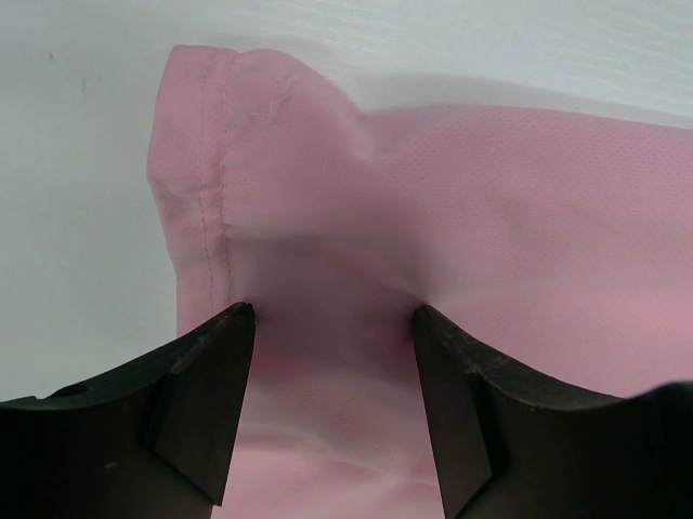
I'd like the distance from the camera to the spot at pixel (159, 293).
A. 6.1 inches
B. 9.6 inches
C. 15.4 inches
A.
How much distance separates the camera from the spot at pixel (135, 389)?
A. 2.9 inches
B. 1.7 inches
A.
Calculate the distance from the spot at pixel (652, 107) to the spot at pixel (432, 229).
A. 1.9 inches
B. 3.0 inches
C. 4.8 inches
B.
